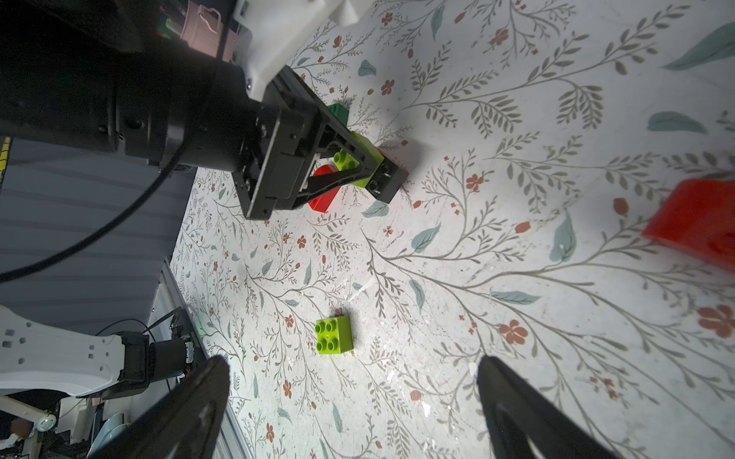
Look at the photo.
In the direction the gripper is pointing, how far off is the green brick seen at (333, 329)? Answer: Around 4.9 in to go.
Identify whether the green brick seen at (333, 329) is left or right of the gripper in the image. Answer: Should be left.
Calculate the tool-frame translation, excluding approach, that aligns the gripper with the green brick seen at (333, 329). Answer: Move the gripper 1.0 in to the left and 4.4 in down.
